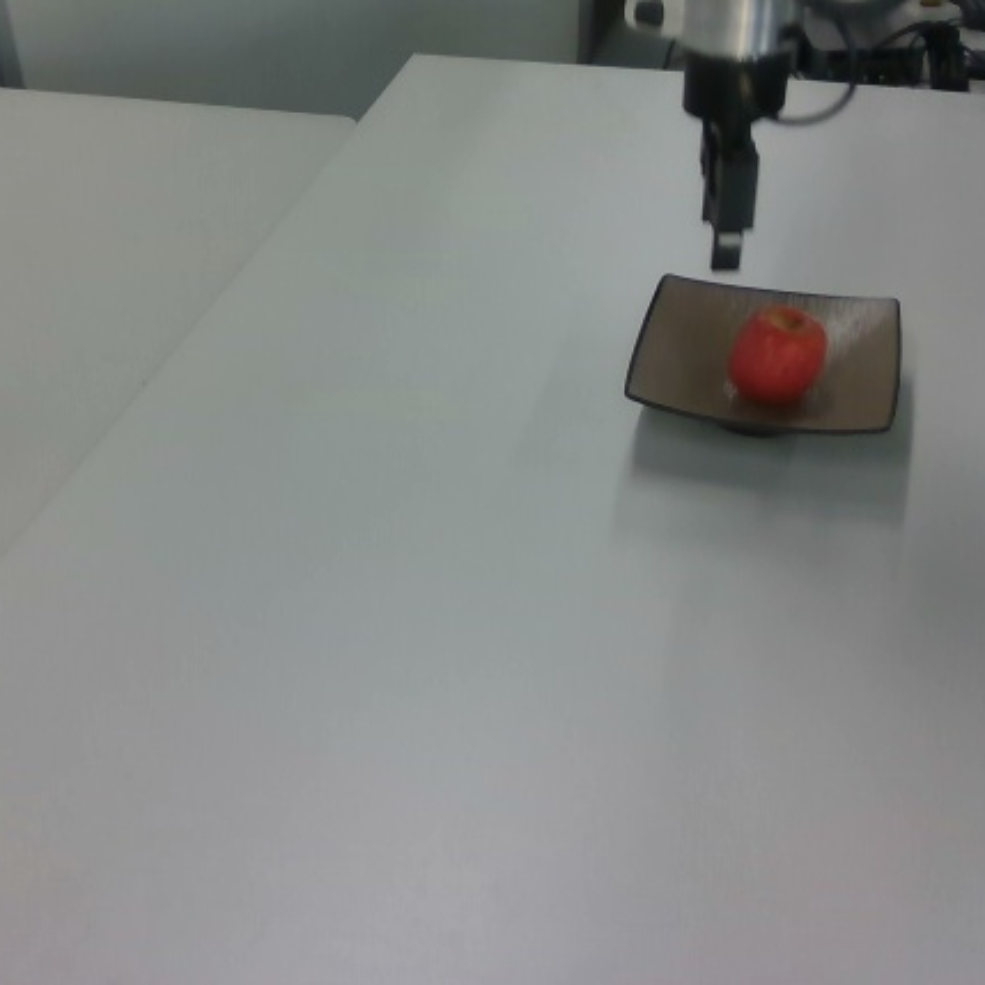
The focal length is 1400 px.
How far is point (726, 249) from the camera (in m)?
1.07
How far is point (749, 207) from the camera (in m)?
1.03
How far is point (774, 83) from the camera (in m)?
1.02
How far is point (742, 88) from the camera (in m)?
1.02
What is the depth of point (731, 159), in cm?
102.2
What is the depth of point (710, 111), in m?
1.04
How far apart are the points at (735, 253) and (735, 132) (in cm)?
9.3
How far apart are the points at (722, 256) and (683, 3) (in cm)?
19.0
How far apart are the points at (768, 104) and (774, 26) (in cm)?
6.2
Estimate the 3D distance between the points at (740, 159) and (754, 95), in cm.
4.9
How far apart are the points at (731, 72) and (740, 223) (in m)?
0.11
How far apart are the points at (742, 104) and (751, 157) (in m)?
0.04
